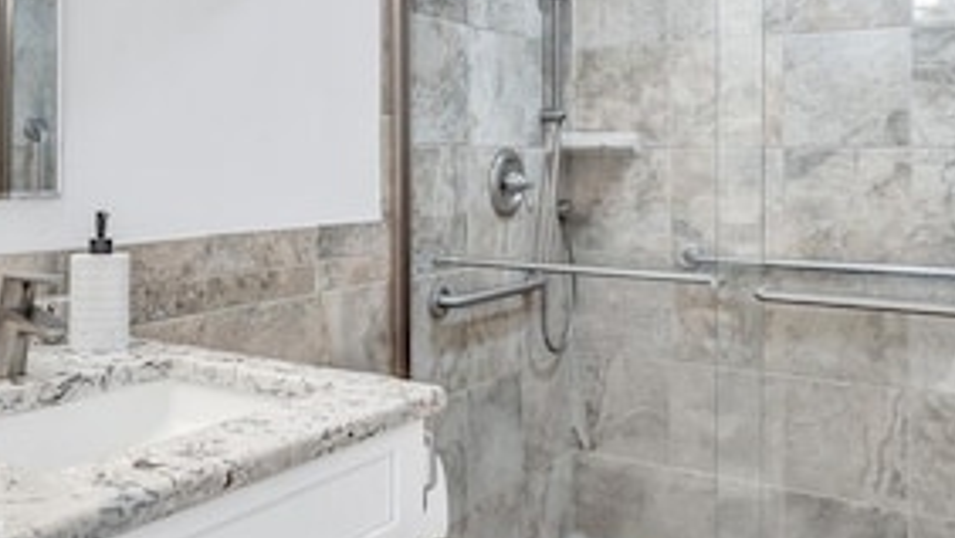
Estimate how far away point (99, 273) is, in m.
1.587
